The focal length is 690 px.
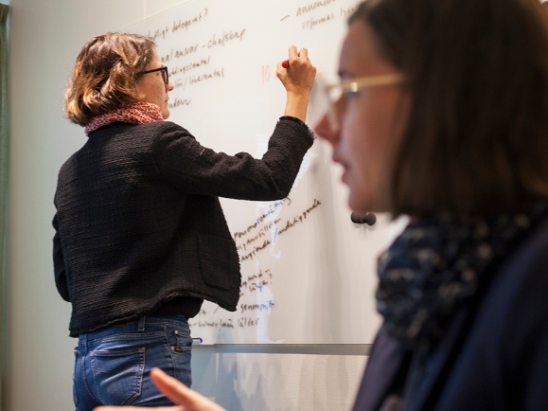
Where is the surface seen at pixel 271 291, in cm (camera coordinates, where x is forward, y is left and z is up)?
(192, 1, -24)

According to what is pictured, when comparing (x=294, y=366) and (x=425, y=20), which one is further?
(x=294, y=366)

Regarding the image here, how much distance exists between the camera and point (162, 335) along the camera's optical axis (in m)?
1.49

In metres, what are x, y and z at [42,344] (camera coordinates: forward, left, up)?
(2.87, 0.95, -0.57)

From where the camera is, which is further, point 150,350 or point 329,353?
point 329,353

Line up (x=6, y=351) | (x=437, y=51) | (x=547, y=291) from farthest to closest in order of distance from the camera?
1. (x=6, y=351)
2. (x=437, y=51)
3. (x=547, y=291)

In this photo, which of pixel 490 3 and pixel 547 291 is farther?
pixel 490 3

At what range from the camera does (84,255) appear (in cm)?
156

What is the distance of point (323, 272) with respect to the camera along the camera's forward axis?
1776mm

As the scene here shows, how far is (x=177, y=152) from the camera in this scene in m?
1.47

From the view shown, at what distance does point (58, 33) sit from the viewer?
2.95m

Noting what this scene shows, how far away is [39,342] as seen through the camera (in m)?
2.89

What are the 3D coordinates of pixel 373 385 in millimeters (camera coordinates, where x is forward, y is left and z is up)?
(697, -100, -182)

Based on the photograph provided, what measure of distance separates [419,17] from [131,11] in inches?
84.8

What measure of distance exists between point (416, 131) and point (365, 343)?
1148mm

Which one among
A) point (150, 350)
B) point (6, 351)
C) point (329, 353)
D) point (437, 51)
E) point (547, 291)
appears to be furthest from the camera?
point (6, 351)

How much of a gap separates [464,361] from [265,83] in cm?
151

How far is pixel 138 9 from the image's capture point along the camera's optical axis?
256cm

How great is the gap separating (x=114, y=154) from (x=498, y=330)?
1.16 metres

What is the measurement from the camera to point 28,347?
295cm

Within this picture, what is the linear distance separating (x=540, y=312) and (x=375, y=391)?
23 cm

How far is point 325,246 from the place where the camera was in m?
1.78

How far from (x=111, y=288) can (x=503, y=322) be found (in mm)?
1112
